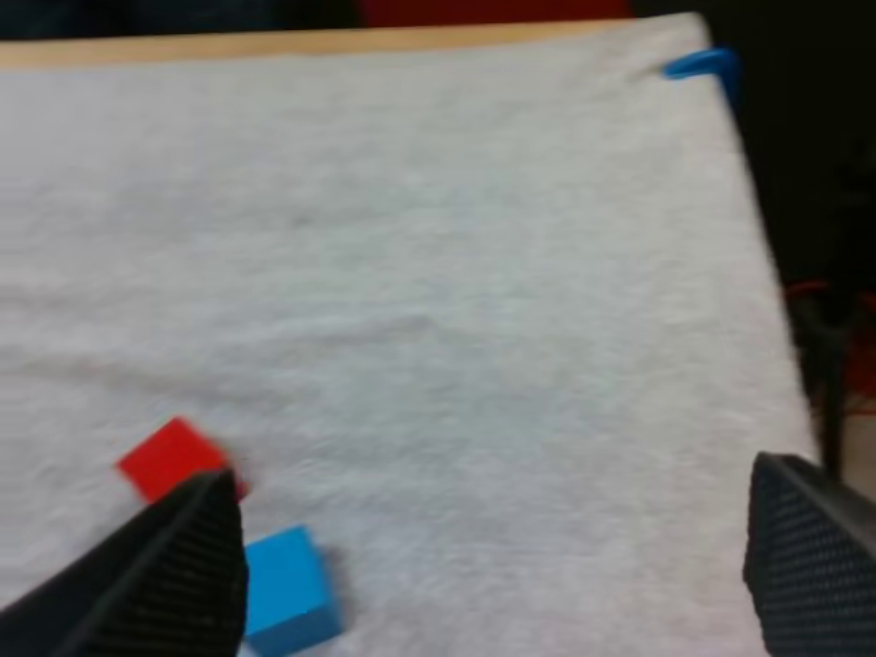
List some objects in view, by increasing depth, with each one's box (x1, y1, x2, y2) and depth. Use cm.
1. blue cube: [245, 527, 342, 657]; 34.6 cm
2. red cube: [118, 417, 248, 502]; 40.1 cm
3. white cloth: [0, 16, 810, 657]; 47.8 cm
4. blue clamp: [664, 48, 740, 108]; 61.4 cm

